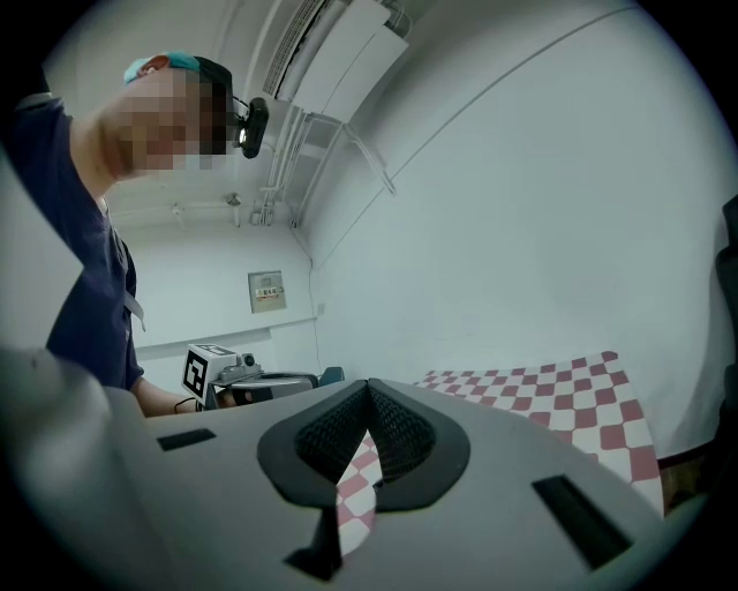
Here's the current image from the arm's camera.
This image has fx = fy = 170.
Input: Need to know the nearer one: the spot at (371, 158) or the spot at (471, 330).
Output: The spot at (471, 330)
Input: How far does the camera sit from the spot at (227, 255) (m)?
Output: Around 2.00 m
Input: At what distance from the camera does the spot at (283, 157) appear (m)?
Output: Around 1.52 m
